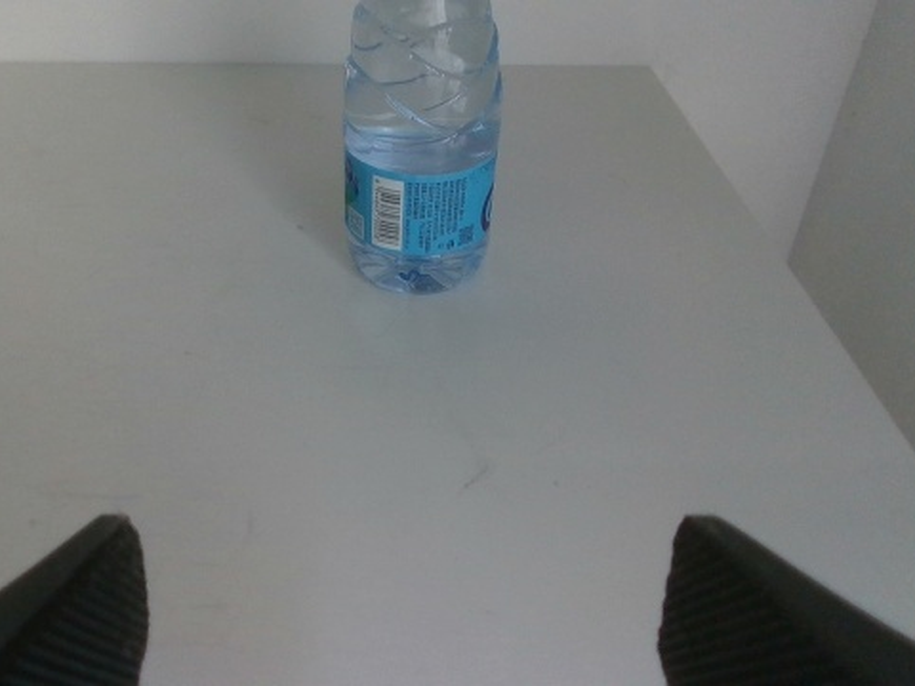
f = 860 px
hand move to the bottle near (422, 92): 1.4 centimetres right / 4.6 centimetres up / 23.6 centimetres forward.
